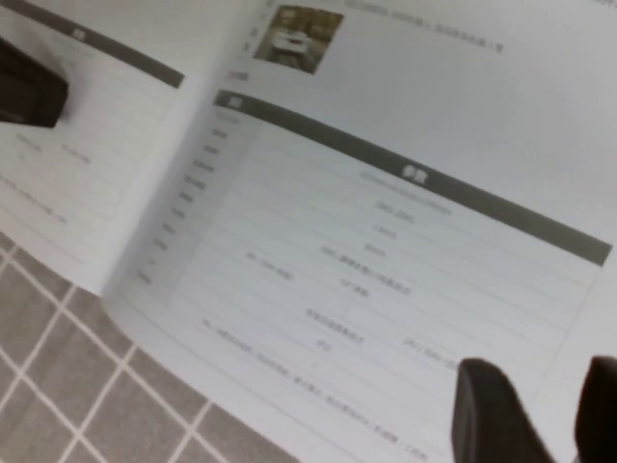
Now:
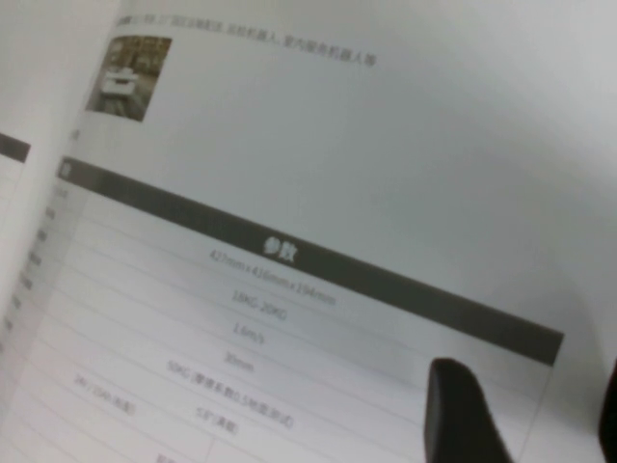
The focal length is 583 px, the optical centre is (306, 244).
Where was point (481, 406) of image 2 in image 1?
on the gripper
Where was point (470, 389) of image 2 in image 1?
on the gripper
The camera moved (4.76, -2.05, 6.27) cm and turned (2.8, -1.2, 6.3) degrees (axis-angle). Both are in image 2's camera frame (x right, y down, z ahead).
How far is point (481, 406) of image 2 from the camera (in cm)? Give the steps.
In image 1: it moves with the camera, so can't triangulate
Depth by eye: about 9.4 cm
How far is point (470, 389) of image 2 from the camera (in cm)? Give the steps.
In image 1: it moves with the camera, so can't triangulate
Depth by eye: about 10.0 cm
